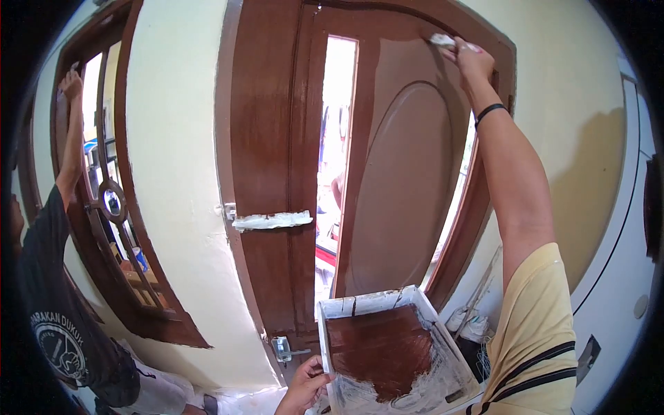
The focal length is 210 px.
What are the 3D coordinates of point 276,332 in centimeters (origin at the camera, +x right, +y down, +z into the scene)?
(-18.7, 39.3, 57.0)

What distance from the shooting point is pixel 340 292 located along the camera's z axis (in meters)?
0.59

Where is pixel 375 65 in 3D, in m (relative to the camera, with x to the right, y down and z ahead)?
(0.073, -0.268, 0.331)

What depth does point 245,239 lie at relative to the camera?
40.7 centimetres

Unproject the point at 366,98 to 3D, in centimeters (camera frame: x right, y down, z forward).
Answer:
(5.8, -20.5, 36.0)

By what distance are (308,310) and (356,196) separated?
1.247ft

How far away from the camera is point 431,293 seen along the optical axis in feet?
2.56

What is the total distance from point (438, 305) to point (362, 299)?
0.59 metres

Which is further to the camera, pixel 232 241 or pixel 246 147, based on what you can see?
pixel 232 241

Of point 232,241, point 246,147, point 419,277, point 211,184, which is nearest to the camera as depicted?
point 246,147

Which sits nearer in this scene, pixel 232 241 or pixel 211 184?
pixel 211 184

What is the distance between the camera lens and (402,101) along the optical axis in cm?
38.5

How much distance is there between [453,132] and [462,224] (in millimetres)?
329

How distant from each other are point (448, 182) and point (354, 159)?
28.9 cm

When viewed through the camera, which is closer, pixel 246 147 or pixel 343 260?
pixel 246 147

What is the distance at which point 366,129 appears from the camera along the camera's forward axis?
1.283 feet

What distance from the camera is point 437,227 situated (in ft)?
1.92

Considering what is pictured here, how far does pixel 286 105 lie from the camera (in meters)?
0.32

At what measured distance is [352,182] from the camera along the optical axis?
1.431 feet

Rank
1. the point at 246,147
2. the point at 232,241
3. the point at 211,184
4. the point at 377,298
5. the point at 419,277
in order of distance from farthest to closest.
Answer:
1. the point at 419,277
2. the point at 377,298
3. the point at 232,241
4. the point at 211,184
5. the point at 246,147

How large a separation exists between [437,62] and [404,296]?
0.60 meters

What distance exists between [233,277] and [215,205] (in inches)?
8.45

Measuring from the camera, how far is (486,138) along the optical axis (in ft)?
0.74
